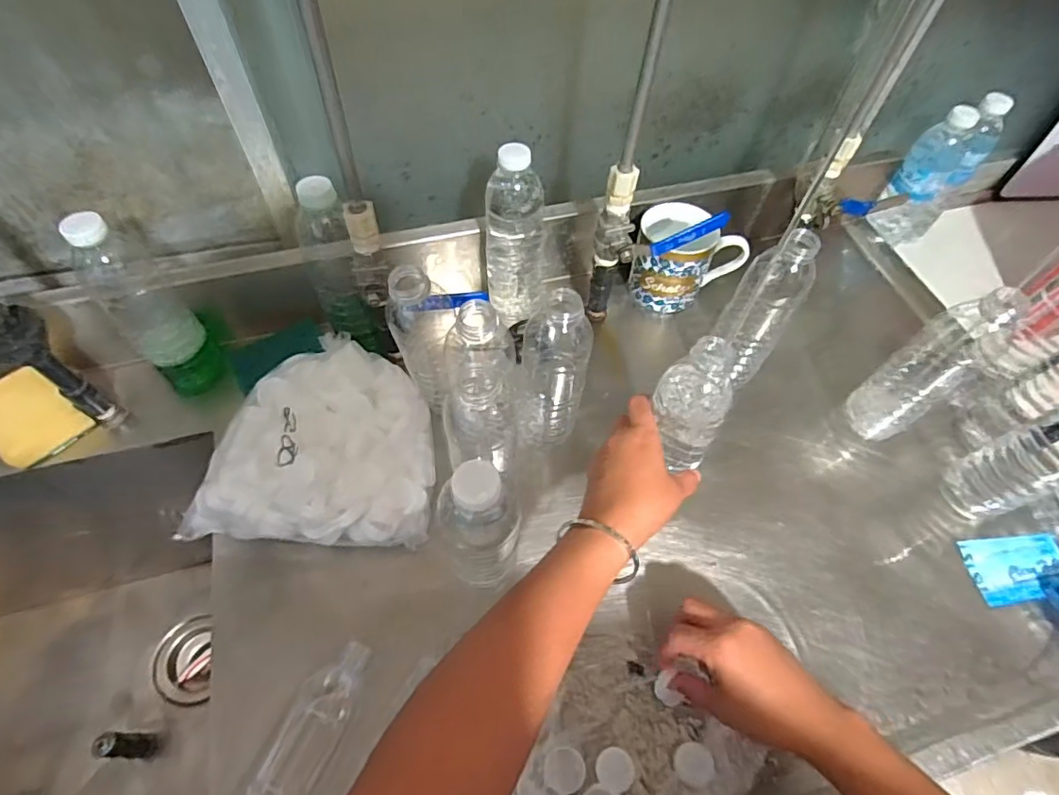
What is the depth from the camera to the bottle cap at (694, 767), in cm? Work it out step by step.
Edge pixels: (694, 741), (694, 788)
Real size parallel to the image plane: about 3.7 cm
Size in the image = 788 - 741 = 47 px
Focal length: about 550 px
Distance = focal length * real size / size in the image = 550 * 3.7 / 47 = 43.3 cm
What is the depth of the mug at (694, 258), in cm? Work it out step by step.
Edge pixels: (633, 260), (748, 260)
Real size parallel to the image plane: about 13.9 cm
Size in the image = 748 - 633 = 115 px
Distance = focal length * real size / size in the image = 550 * 13.9 / 115 = 66.5 cm
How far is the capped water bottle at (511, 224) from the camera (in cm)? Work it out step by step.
Edge pixels: (514, 141), (514, 325)
Real size parallel to the image plane: about 19.8 cm
Size in the image = 325 - 141 = 184 px
Distance = focal length * real size / size in the image = 550 * 19.8 / 184 = 59.2 cm
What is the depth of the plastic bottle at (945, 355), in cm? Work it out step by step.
Edge pixels: (855, 434), (1019, 291)
Real size parallel to the image plane: about 21.0 cm
Size in the image = sqrt((1019 - 855)^2 + (434 - 291)^2) = 218 px
Distance = focal length * real size / size in the image = 550 * 21.0 / 218 = 53.0 cm
